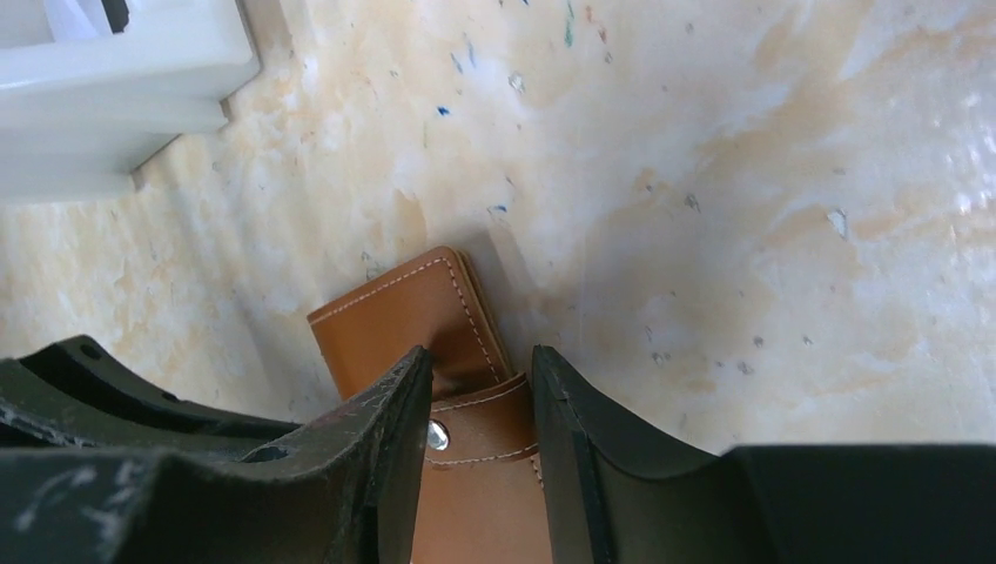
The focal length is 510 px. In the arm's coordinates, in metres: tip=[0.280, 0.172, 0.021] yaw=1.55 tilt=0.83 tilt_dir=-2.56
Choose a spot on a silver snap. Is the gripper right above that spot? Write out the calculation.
Silver snap: pixel (441, 435)
Going straight down, the gripper lands at: (485, 354)
Error right in the image: about -0.010 m
Error up in the image: about -0.025 m
Image right, in the arm's axes = (cos(yaw), sin(yaw)) = (cos(1.55), sin(1.55)) = (0.021, 1.000)
Image up, in the arm's axes = (-sin(yaw), cos(yaw)) = (-1.000, 0.021)
Move = error right * image right + error up * image up = -0.010 * (0.021, 1.000) + (-0.025) * (-1.000, 0.021) = (0.025, -0.011) m
Goal = tip + move = (0.280, 0.172) + (0.025, -0.011) = (0.305, 0.161) m
Distance to move = sqrt(0.025^2 + (-0.011)^2) = 0.027 m
Lined up (within 0.02 m)? 0.027 >= 0.02, so no
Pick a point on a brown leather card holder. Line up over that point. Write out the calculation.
Brown leather card holder: pixel (416, 306)
Going straight down, the gripper lands at: (485, 354)
Error right in the image: about -0.023 m
Error up in the image: about 0.013 m
Image right, in the arm's axes = (cos(yaw), sin(yaw)) = (cos(1.55), sin(1.55)) = (0.021, 1.000)
Image up, in the arm's axes = (-sin(yaw), cos(yaw)) = (-1.000, 0.021)
Move = error right * image right + error up * image up = -0.023 * (0.021, 1.000) + 0.013 * (-1.000, 0.021) = (-0.013, -0.023) m
Goal = tip + move = (0.280, 0.172) + (-0.013, -0.023) = (0.267, 0.149) m
Distance to move = sqrt((-0.013)^2 + (-0.023)^2) = 0.026 m
Lined up before moving (within 0.02 m)? 0.026 >= 0.02, so no
